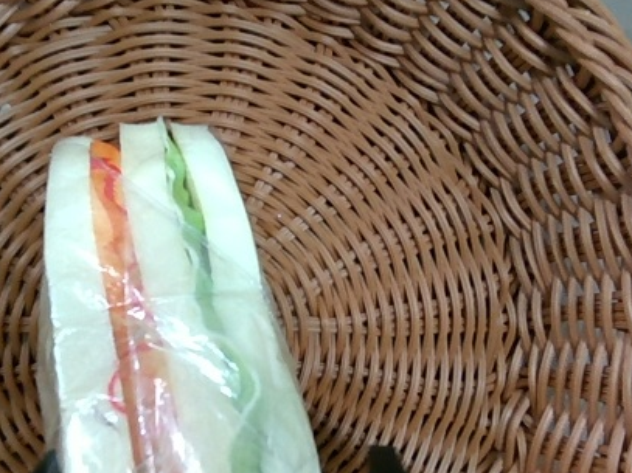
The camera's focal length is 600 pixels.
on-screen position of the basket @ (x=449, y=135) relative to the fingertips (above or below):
above
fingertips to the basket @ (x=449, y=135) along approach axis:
1.9 in
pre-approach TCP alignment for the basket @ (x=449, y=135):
right 2.9 in, then up 3.2 in
